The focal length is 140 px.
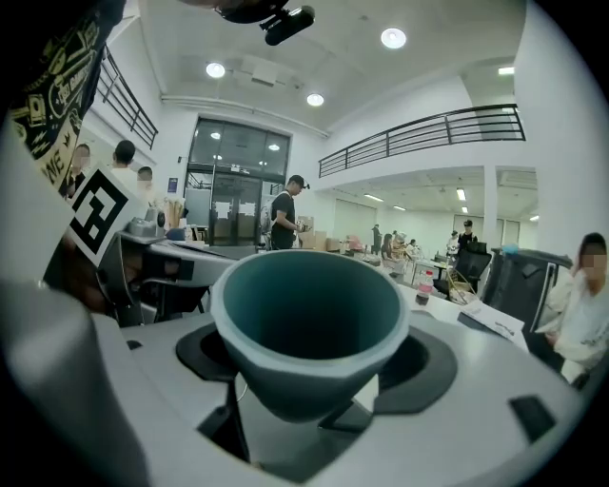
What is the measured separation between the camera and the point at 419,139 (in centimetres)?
230.4

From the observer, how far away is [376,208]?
7157 millimetres

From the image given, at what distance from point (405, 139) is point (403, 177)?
0.939m

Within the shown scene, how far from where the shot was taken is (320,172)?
18.872 feet

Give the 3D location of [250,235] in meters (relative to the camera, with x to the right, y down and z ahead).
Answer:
(-2.141, -0.174, 5.145)

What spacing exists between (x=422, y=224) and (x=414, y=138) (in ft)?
12.666

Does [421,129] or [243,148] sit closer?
[421,129]

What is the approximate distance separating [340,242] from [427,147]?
16.727 feet

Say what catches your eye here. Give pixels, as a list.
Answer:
- teal cup [307, 327]

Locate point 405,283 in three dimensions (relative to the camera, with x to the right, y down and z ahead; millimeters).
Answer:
(2066, 929, 2626)

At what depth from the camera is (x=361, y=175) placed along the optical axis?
3731 millimetres

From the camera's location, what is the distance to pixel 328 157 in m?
5.145

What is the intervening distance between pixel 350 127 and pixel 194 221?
20.548 ft

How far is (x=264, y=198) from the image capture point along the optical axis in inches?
204.43

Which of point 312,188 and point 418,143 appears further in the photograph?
point 312,188

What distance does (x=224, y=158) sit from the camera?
4.193 meters

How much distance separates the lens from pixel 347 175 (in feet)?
13.832

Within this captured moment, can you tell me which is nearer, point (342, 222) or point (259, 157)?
point (259, 157)
